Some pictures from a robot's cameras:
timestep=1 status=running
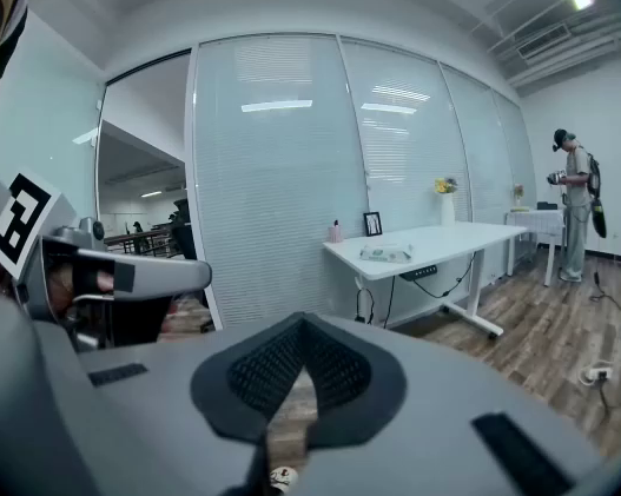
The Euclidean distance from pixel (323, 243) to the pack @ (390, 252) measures 52.3 centimeters.
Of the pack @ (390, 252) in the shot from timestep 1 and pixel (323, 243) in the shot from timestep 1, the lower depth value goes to the pack @ (390, 252) in the shot from timestep 1.
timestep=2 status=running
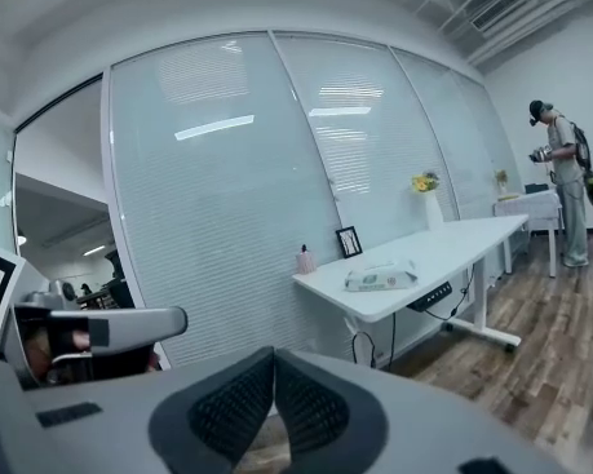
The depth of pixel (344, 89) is 109.8 centimeters.
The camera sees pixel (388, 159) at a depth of 113.9 centimeters.
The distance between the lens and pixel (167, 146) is 80.4 centimeters.
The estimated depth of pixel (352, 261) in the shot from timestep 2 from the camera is 87.1 centimeters.
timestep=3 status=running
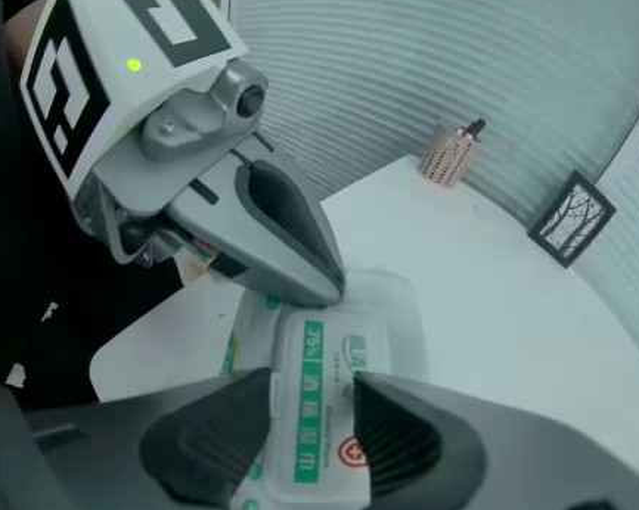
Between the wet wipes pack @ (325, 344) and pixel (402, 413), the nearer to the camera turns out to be pixel (402, 413).
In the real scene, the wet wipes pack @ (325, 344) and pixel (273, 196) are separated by 9.4 centimeters, point to point.
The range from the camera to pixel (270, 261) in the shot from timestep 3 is 9.8 centimeters.
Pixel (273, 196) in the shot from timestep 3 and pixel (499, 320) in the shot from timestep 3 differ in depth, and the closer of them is pixel (273, 196) in the shot from timestep 3.
